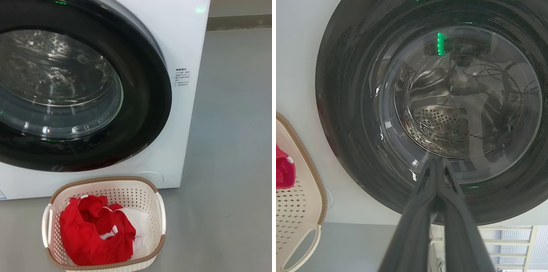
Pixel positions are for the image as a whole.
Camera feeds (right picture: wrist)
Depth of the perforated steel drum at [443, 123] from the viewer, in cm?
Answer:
Estimated at 37.3 cm.
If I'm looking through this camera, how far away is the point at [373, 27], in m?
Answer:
Its depth is about 0.265 m.
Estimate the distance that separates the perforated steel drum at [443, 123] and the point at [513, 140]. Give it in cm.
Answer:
The distance is about 13.6 cm.
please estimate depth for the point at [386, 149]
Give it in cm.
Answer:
Close to 37.6 cm.
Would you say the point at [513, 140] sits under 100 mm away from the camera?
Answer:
No
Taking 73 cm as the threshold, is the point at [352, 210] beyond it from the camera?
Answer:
No
